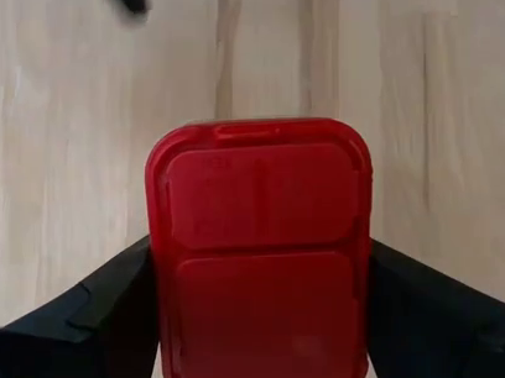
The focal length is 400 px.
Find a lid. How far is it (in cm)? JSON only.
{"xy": [258, 208], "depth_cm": 8.1}
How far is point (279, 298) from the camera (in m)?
0.09
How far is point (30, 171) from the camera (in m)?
0.22
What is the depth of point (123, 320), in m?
0.07
